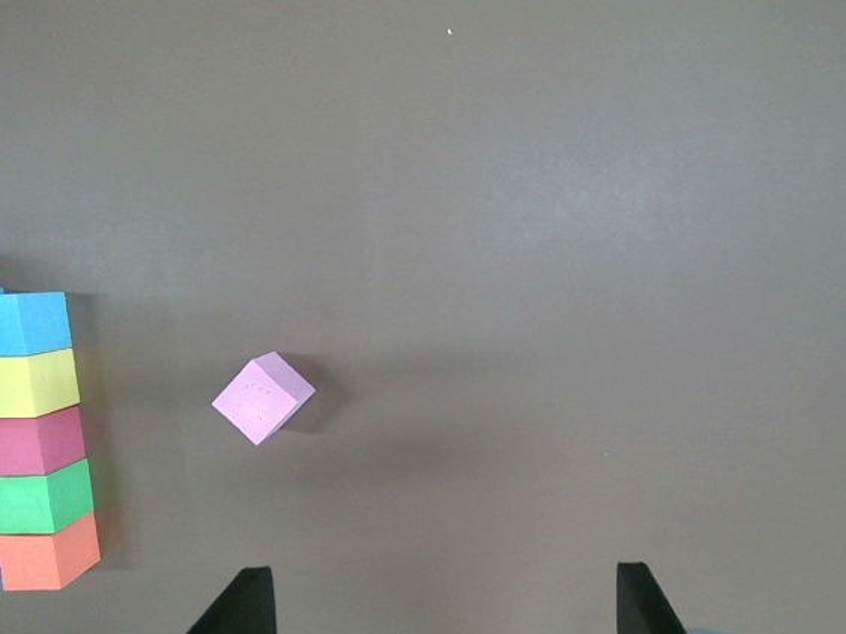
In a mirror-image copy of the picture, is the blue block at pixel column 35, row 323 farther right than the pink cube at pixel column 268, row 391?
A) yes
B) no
A
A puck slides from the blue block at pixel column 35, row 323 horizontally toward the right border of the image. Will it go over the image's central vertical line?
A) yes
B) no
A
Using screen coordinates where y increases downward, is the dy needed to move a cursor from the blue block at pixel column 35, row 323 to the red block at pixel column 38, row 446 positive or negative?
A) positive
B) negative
A
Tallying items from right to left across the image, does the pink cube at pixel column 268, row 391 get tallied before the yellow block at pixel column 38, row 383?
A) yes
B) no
A
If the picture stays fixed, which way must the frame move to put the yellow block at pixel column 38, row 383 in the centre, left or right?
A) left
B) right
A
